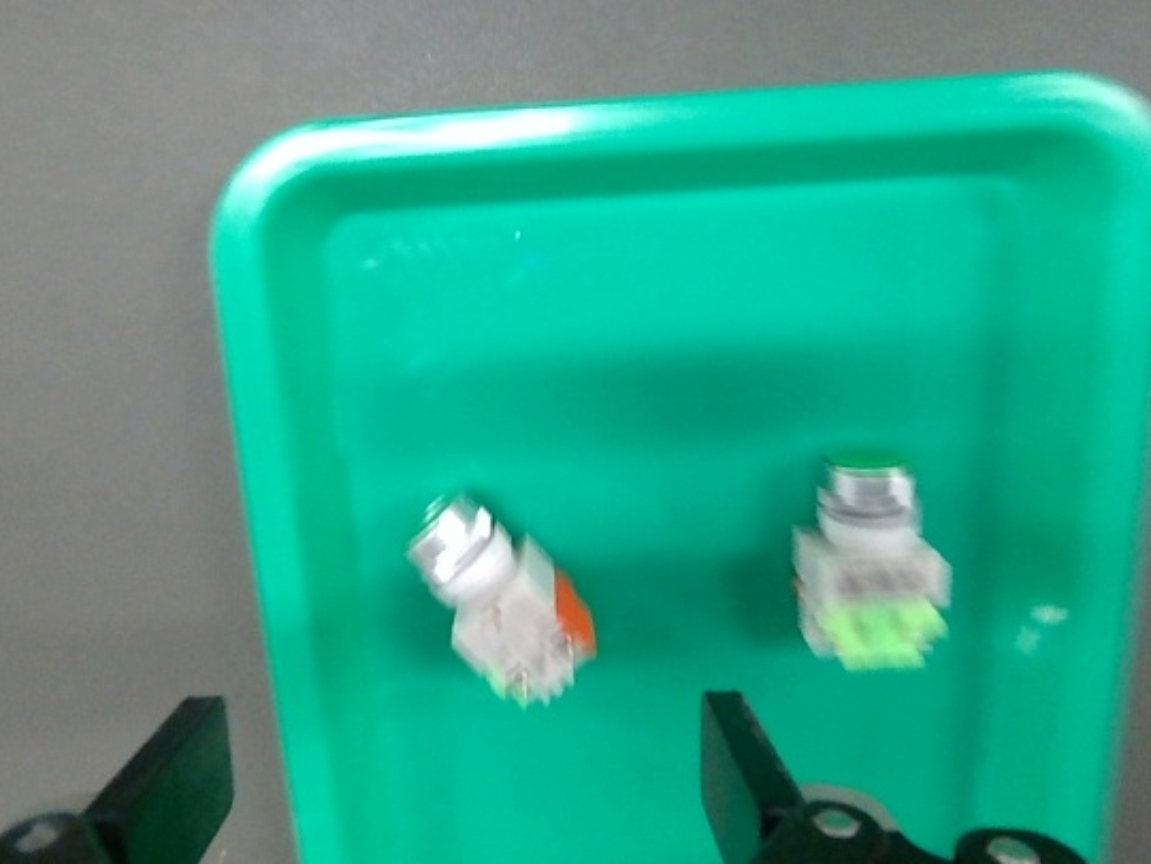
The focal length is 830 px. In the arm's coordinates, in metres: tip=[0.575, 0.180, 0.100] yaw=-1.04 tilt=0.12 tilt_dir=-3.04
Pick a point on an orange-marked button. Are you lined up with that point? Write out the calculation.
Orange-marked button: at (510, 604)
Going straight down, the gripper lands at: (499, 590)
Offset right in the picture ~ 0.003 m
Offset up in the picture ~ -0.004 m
Picture right, in the arm's axes = (cos(yaw), sin(yaw)) = (cos(-1.04), sin(-1.04)) = (0.506, -0.862)
Picture up, in the arm's axes = (-sin(yaw), cos(yaw)) = (0.862, 0.506)
Move = offset right * picture right + offset up * picture up = 0.003 * (0.506, -0.862) + (-0.004) * (0.862, 0.506) = (-0.002, -0.005) m
Goal = tip + move = (0.575, 0.180) + (-0.002, -0.005) = (0.573, 0.175) m
Distance to move = sqrt((-0.002)**2 + (-0.005)**2) = 0.005 m
Lined up (within 0.02 m)? 0.005 < 0.02, so yes
